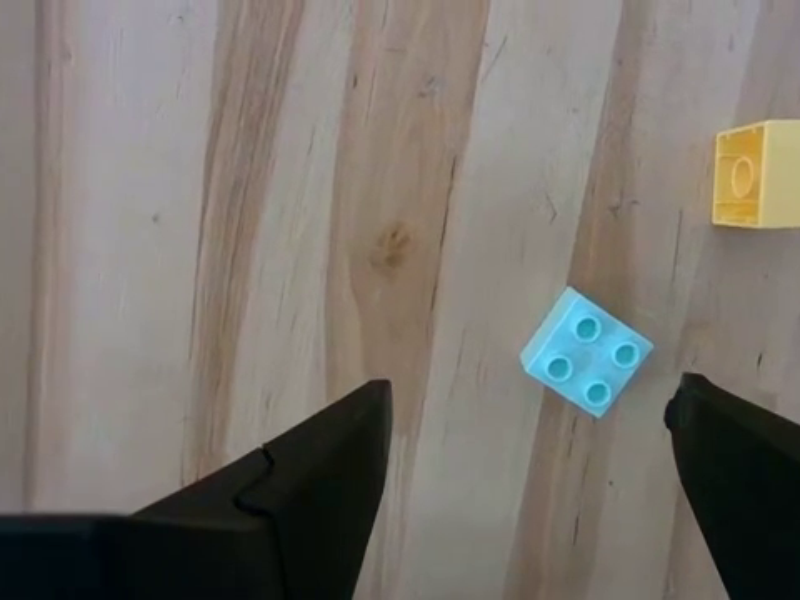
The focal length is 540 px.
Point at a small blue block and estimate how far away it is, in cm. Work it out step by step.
Location: (584, 355)
Opposite edges: (559, 392), (610, 316)
Span in the image = √((610 − 559)² + (392 − 316)²) = 92 px
Physical span ≈ 3.0 cm
Depth = focal length × physical span ÷ span in the image = 540 × 3.0 ÷ 92 = 17.6 cm
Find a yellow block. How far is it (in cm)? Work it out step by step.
Location: (769, 194)
Opposite edges: (772, 120), (772, 227)
Span in the image = 227 − 120 = 107 px
Physical span ≈ 3.1 cm
Depth = focal length × physical span ÷ span in the image = 540 × 3.1 ÷ 107 = 15.6 cm
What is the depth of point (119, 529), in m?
0.038
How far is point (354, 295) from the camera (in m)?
0.193
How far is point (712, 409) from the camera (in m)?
0.088
